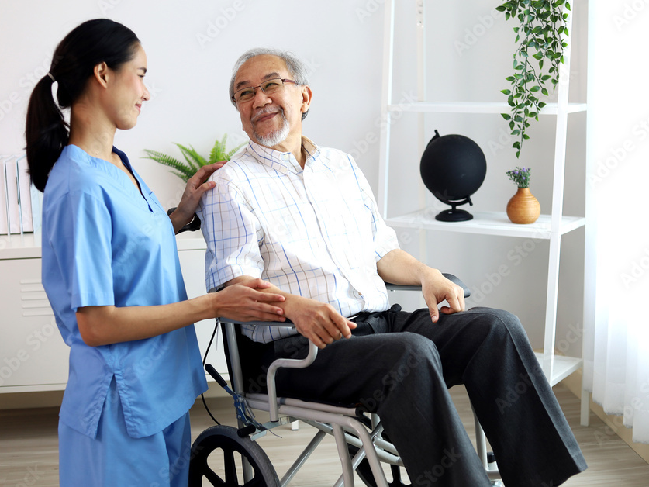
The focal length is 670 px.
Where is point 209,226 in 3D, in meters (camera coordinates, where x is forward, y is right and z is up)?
(1.67, -0.29, 0.04)

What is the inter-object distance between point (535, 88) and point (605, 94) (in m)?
0.23

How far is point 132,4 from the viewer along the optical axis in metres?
2.60

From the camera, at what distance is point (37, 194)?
8.33 feet

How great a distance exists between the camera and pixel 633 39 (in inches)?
80.1

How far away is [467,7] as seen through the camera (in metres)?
2.70

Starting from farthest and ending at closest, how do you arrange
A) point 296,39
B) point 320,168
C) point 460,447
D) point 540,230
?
point 296,39, point 540,230, point 320,168, point 460,447

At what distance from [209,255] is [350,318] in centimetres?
39

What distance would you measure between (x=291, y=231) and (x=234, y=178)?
0.65 feet

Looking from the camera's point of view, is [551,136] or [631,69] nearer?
[631,69]

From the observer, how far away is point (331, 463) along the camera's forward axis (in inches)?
89.6

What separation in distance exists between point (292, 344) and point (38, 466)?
1292 mm

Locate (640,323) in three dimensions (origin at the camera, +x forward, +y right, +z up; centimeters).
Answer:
(203, 95, -24)

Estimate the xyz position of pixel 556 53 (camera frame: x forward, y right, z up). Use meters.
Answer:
(2.16, 0.74, 0.61)

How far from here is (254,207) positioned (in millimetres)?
1688

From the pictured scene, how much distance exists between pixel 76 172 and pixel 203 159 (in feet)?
4.40

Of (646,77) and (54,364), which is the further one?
(54,364)

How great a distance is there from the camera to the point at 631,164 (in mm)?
2065

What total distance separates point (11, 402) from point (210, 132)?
1.40 metres

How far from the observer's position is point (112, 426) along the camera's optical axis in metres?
1.33

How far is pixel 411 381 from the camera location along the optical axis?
1327 mm

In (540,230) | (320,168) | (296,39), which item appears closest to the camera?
(320,168)
